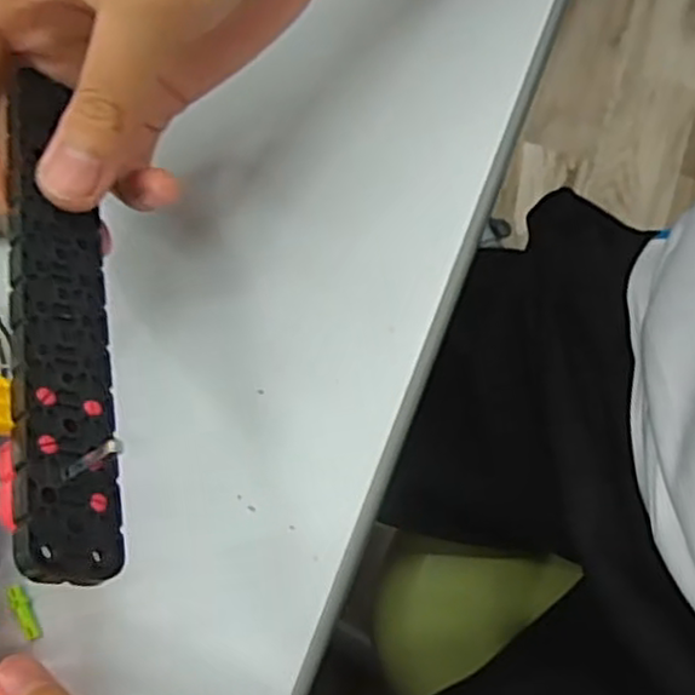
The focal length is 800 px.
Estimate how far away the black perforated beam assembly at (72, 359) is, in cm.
21.2
